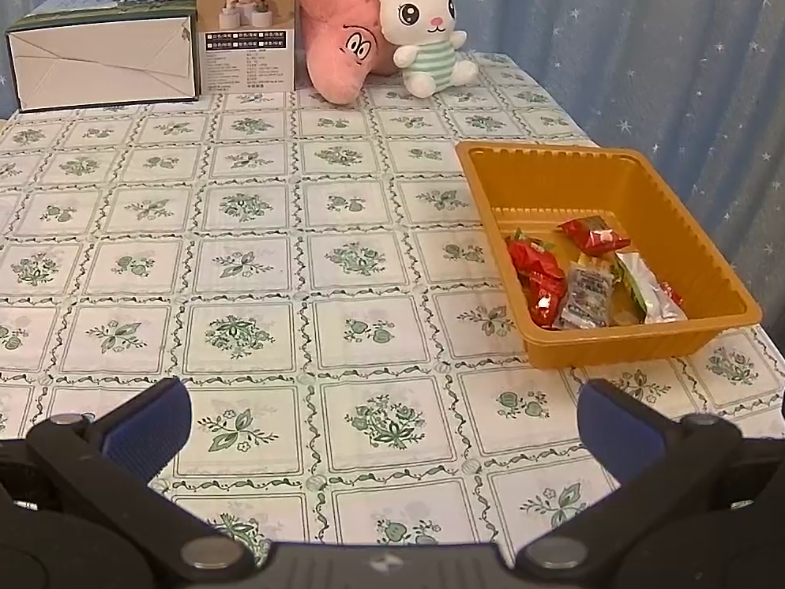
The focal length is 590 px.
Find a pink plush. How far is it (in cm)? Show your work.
Location: (342, 39)
Endpoints: (303, 34), (379, 23)
Apparent size = √((379 − 303)² + (34 − 23)²) = 77 px
Actual size ≈ 10.6 cm
Distance = focal length × actual size ÷ apparent size = 590 × 10.6 ÷ 77 = 81.2 cm
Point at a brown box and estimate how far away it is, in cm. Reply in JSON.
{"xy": [247, 23], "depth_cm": 72.8}
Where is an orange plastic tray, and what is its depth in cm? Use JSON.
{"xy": [654, 185], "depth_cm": 55.3}
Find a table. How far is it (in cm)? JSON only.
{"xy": [243, 248], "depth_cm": 52.4}
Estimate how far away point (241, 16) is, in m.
0.720
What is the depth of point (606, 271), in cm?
50.7
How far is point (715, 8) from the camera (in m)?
0.927
